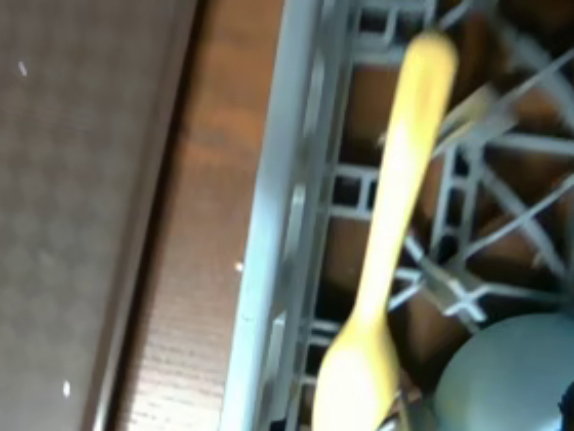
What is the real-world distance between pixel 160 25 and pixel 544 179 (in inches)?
6.62

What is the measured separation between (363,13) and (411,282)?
0.347 feet

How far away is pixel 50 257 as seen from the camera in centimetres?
29.0

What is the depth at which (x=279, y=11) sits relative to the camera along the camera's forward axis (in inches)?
11.03

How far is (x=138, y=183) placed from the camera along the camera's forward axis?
0.285 metres

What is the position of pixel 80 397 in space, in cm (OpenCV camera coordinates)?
(-9.2, 8.0, 28.7)

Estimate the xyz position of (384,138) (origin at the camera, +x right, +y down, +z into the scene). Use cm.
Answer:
(3.8, -3.1, 27.1)

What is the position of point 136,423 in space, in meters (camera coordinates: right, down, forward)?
(-0.066, 0.091, 0.287)

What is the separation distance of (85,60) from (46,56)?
0.063 feet

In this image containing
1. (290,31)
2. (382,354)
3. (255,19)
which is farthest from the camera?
(255,19)

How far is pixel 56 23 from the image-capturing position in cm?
29.1

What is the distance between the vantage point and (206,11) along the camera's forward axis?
0.930ft

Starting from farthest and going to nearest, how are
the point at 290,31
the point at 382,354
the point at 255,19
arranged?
the point at 255,19, the point at 382,354, the point at 290,31

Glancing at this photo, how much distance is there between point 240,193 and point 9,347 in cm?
12.8

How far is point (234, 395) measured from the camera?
0.593 feet

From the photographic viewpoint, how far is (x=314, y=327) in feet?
0.867

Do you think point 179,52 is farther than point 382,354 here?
Yes

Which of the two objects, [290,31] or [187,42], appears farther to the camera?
[187,42]

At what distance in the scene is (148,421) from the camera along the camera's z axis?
0.286m

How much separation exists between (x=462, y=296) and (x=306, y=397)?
7.6cm

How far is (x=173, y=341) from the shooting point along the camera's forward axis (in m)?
0.286

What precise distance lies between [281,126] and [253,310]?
1.97 inches

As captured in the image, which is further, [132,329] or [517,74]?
[132,329]
